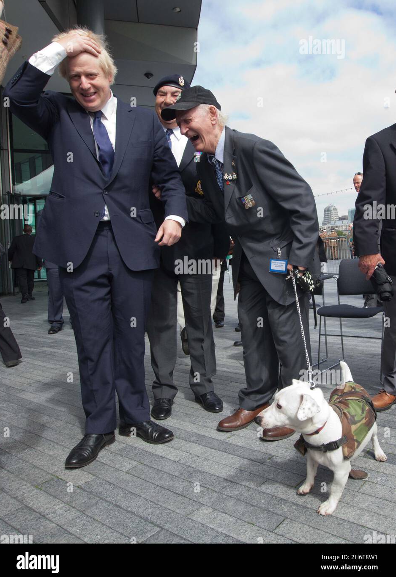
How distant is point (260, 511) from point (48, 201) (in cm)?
199

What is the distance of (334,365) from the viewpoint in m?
4.71

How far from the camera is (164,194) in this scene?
2.98 metres

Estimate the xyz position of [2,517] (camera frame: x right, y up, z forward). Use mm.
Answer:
(-894, -1046, 2157)

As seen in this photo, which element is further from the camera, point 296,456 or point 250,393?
point 250,393

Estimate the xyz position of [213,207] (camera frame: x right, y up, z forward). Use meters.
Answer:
(0.11, 0.57, 3.36)

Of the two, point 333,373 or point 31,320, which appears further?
point 31,320

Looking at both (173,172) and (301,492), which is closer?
(301,492)

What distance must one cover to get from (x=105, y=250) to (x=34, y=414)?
1.67 m

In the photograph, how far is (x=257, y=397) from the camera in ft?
10.6

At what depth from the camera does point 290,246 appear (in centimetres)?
295

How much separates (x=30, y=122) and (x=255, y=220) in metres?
1.42

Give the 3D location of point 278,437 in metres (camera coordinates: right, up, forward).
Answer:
(0.50, -0.92, 2.92)

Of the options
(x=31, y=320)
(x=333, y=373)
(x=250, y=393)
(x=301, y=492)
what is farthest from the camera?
(x=31, y=320)

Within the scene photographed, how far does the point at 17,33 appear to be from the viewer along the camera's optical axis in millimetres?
1923

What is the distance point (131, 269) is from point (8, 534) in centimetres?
145

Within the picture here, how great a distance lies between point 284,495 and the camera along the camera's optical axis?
2276mm

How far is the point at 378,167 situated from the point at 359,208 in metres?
0.32

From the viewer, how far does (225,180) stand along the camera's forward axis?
2.97 meters

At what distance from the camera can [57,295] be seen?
8.00 meters

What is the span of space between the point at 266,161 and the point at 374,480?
1839mm

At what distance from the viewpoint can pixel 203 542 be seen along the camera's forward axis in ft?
6.23
